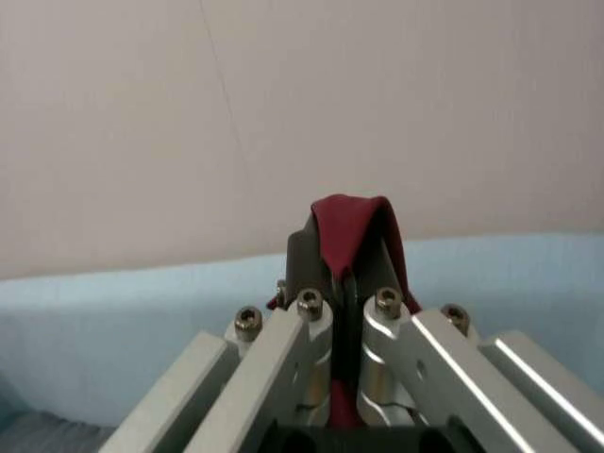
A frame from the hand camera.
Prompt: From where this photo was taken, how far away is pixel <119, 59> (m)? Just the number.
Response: 0.61

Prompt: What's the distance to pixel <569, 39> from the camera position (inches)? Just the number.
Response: 16

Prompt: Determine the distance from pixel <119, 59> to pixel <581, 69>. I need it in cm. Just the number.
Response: 78

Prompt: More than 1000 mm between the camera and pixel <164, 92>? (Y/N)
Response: N

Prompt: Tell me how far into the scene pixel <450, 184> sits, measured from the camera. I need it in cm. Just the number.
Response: 54

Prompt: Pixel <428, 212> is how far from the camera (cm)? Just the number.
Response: 57

